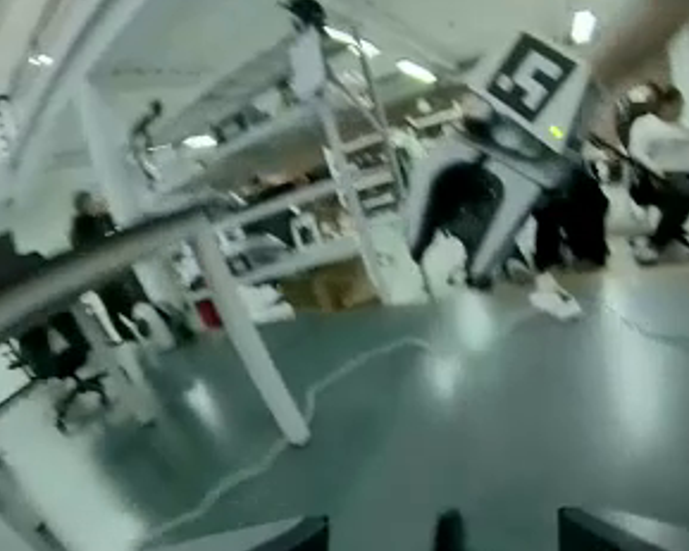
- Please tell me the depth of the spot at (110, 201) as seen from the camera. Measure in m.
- 2.69 m.
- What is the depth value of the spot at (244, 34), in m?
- 3.43 m.
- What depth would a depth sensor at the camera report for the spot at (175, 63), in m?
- 3.51 m.
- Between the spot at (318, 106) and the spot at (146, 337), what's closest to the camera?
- The spot at (318, 106).
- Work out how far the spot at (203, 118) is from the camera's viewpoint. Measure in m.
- 2.54 m.
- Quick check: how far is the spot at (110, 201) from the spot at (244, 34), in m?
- 2.05 m.
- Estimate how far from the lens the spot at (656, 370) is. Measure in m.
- 0.68 m.
